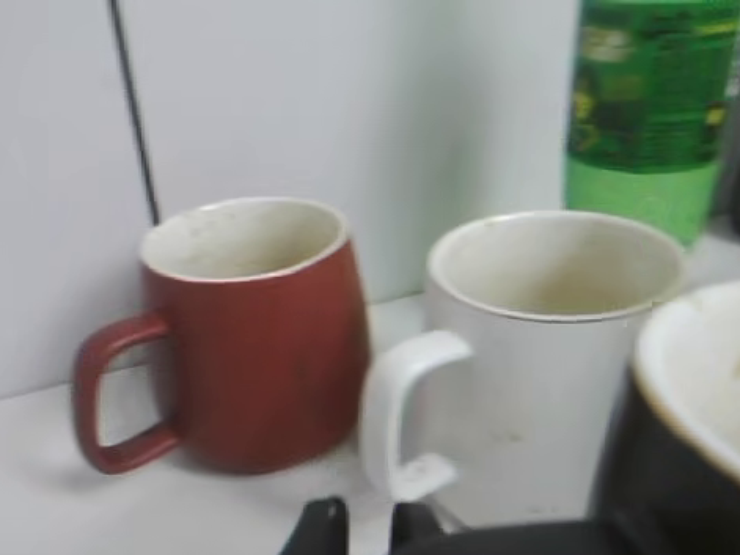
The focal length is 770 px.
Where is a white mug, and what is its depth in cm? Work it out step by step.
Position in the image: (536, 297)
Edge pixels: (449, 508), (573, 212)
Size in the image = √((573 − 449)² + (508 − 212)²) = 321 px
Physical size ≈ 11.5 cm
Depth = focal length × physical size / size in the image = 770 × 11.5 / 321 = 27.6 cm
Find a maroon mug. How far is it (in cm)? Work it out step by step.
Position in the image: (258, 368)
Edge pixels: (91, 335), (366, 335)
Size in the image = 366 − 91 = 275 px
Physical size ≈ 10.0 cm
Depth = focal length × physical size / size in the image = 770 × 10.0 / 275 = 28.0 cm
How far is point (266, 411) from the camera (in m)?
0.28
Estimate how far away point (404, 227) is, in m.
0.41
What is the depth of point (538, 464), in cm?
23.7
